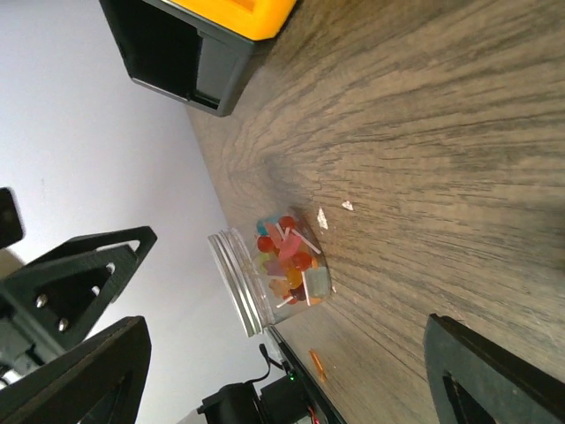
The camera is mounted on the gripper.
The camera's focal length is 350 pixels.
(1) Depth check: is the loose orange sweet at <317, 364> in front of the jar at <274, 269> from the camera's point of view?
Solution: nope
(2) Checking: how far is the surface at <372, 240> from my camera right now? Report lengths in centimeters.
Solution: The camera is 17.1cm from the surface at <372, 240>.
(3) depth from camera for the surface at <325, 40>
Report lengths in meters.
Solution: 0.144m, roughly.
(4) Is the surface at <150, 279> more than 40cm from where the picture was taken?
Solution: yep
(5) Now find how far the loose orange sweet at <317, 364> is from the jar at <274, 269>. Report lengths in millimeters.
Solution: Close to 211mm.
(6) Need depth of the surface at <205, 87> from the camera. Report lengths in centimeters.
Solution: The depth is 20.3cm.
